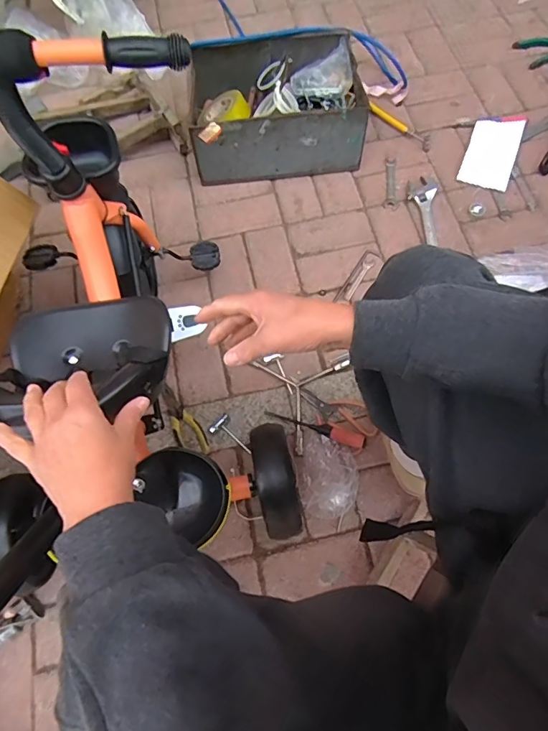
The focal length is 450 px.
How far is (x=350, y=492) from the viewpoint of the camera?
2.669ft

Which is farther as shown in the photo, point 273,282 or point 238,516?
point 273,282

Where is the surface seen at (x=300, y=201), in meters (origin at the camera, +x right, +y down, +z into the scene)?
(0.062, -0.390, 1.076)

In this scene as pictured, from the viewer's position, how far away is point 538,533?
1.097 feet

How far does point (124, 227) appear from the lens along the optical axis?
0.729m

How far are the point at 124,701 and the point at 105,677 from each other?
0.070 feet

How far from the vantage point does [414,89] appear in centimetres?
117.0

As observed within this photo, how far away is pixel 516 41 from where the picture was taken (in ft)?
4.065

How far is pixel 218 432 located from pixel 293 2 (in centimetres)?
126.8

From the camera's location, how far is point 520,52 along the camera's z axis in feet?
4.011

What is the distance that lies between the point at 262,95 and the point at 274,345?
3.025 ft

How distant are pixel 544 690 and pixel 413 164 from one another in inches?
44.05

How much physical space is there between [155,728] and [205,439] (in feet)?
2.056

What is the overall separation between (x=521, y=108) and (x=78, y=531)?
1368 mm

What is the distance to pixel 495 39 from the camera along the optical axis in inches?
48.71

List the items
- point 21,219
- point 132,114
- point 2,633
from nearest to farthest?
point 21,219, point 2,633, point 132,114

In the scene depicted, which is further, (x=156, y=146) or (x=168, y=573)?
(x=156, y=146)

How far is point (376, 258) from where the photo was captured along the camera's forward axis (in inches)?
40.07

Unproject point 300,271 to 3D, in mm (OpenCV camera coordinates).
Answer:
(59, -212, 1023)

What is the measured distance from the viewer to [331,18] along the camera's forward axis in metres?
1.302

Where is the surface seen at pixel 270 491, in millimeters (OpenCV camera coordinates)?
(-5, 190, 682)

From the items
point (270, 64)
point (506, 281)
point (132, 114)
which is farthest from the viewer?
point (132, 114)
